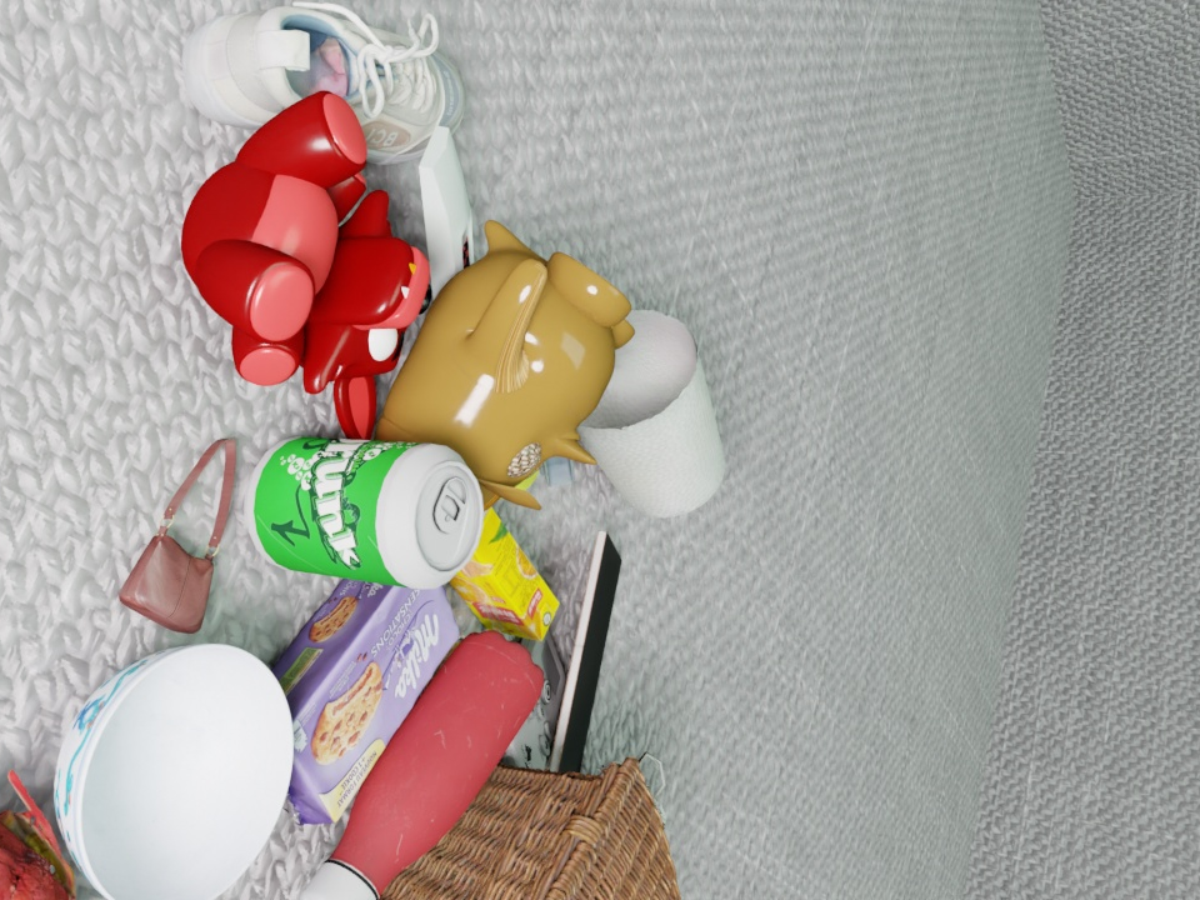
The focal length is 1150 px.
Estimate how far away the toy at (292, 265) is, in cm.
71.0
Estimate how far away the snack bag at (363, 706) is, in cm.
78.2
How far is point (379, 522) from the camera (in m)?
0.673
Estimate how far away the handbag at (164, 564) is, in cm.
68.6
